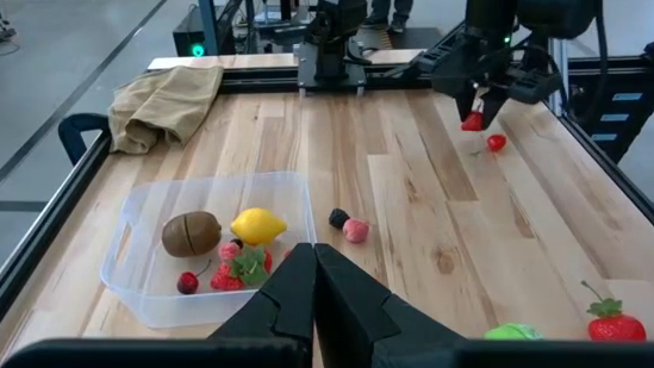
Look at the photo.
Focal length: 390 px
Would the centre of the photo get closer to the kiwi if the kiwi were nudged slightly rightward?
Yes
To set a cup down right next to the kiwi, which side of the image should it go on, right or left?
Left
